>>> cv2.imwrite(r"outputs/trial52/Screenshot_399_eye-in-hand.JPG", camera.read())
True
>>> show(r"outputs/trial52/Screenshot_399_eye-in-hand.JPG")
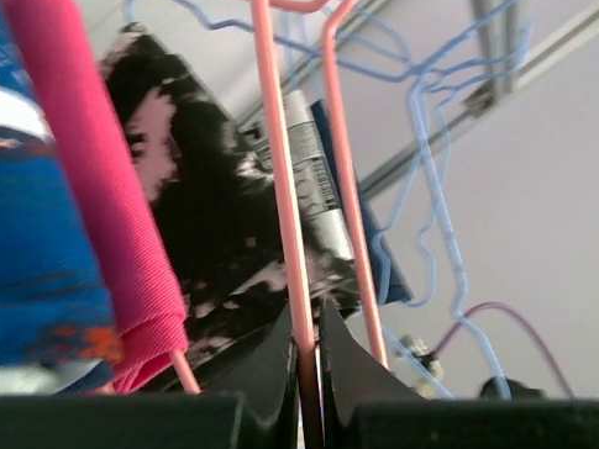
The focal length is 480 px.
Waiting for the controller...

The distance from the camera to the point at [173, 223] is 37.6 cm.
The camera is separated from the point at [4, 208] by 14.8 cm.
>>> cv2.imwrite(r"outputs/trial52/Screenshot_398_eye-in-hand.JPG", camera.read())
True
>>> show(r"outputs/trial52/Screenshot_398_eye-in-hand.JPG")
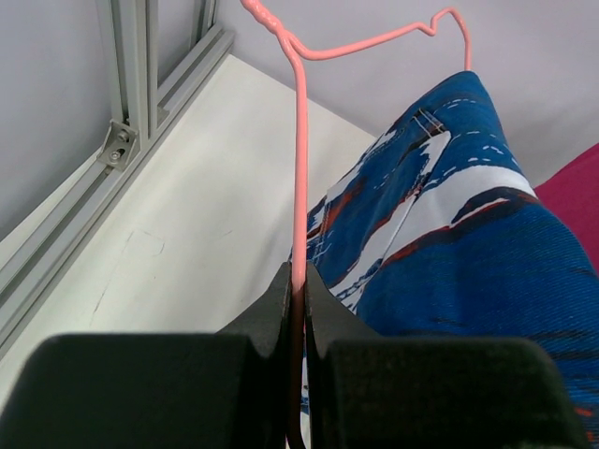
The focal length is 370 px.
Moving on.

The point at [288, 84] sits 69.0 cm from the camera.
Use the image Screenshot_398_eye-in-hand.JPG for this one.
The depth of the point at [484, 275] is 13.3 cm.
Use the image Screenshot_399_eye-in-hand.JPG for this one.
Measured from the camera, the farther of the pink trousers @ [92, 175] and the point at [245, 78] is the point at [245, 78].
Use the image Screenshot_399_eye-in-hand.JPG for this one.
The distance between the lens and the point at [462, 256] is 87.4 cm.
